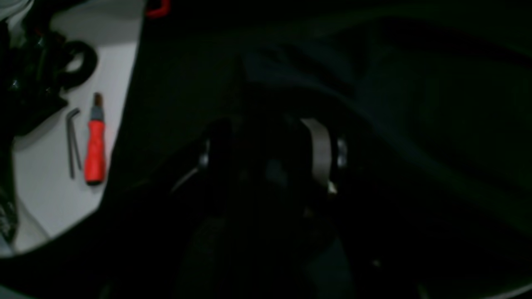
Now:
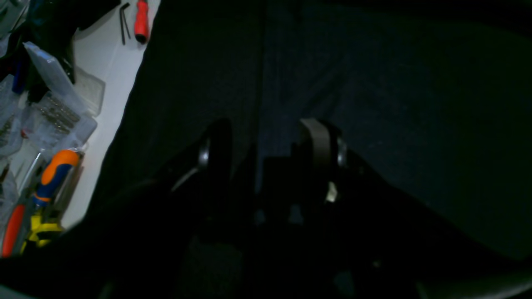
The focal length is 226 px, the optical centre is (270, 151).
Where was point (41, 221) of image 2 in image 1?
out of view
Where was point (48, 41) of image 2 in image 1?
out of view
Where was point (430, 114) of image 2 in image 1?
out of view
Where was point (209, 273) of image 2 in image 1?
out of view
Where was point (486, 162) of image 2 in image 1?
out of view
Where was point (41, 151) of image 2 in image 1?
out of view
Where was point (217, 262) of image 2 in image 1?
out of view
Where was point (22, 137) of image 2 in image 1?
out of view
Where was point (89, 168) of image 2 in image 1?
out of view
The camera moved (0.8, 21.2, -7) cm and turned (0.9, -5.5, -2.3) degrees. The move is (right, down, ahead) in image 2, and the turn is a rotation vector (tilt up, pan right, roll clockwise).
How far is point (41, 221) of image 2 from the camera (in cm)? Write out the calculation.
In image 1: out of view, so can't triangulate
Depth ≈ 26.3 cm
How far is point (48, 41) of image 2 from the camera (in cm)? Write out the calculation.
In image 1: out of view, so can't triangulate
Depth ≈ 36.1 cm
